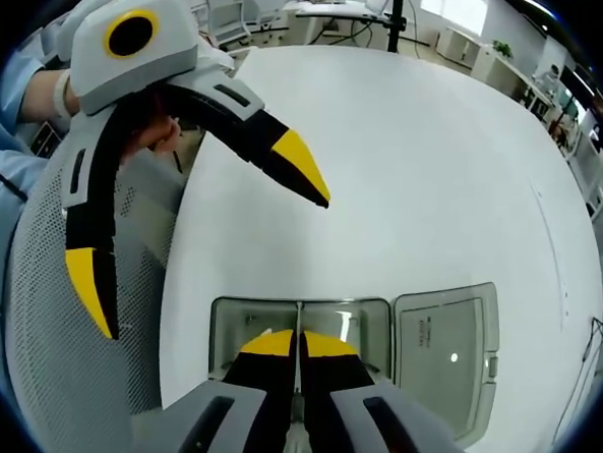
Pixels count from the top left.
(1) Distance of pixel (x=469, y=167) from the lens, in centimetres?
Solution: 22.9 centimetres
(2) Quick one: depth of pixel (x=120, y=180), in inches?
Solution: 6.4 inches
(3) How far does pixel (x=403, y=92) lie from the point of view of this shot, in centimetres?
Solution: 31.1 centimetres
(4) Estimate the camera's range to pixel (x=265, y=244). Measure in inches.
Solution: 7.6 inches
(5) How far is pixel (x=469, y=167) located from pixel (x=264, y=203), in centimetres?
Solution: 28.3 centimetres
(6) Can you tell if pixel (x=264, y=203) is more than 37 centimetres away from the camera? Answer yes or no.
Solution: no
